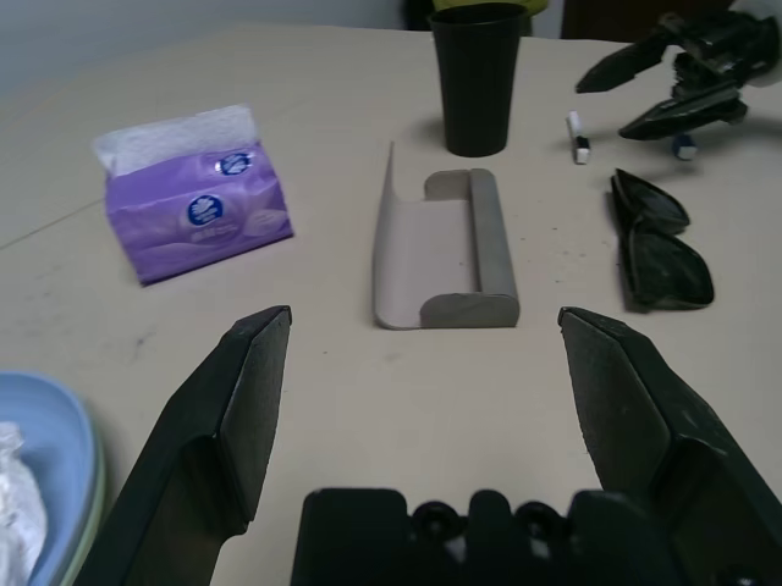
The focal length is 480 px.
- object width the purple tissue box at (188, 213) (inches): 3.0
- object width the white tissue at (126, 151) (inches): 1.0
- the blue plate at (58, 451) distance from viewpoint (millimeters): 217
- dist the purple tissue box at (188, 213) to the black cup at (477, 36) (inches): 10.0
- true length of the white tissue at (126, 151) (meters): 0.109
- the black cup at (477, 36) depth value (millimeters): 370
